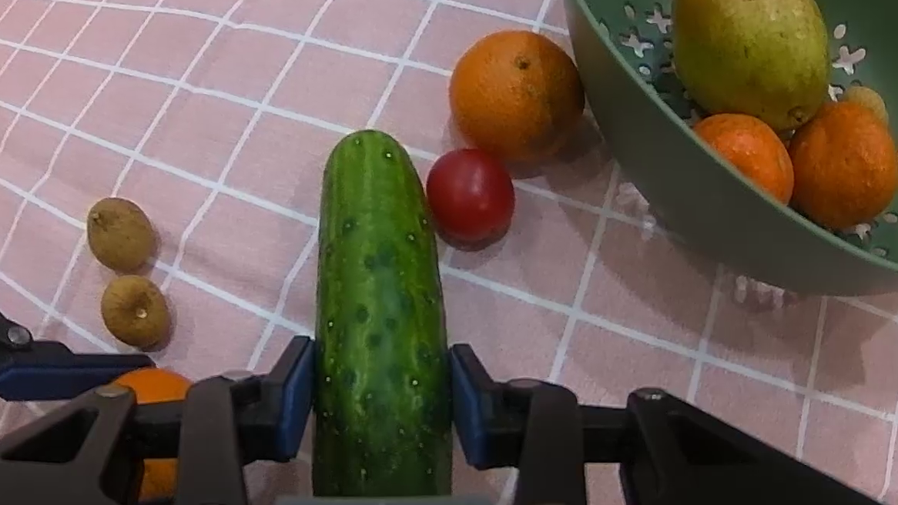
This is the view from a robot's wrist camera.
<question>To reach the cucumber starting at the orange at 517,90, which would be the wrong way to move in the image, left or right?</question>
<answer>right</answer>
<question>Between the orange at 517,90 and the cucumber, which has the larger pixel column number, counting from the image's left edge: the cucumber or the orange at 517,90?</question>
<answer>the orange</answer>
<question>Once the picture is rotated 180 degrees, which would have the larger top-origin y pixel value, the orange at 517,90 or the red tomato at 470,191?</question>
<answer>the orange</answer>
